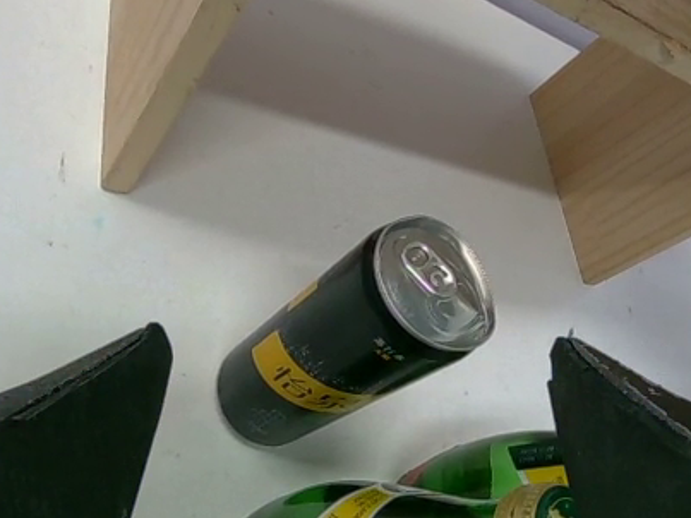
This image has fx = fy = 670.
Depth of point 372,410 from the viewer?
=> Roughly 38.2 centimeters
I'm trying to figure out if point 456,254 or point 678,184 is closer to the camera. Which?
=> Point 456,254
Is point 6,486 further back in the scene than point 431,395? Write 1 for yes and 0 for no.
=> 0
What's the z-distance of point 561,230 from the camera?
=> Roughly 56.5 centimeters
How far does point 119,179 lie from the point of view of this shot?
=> Roughly 34.6 centimeters
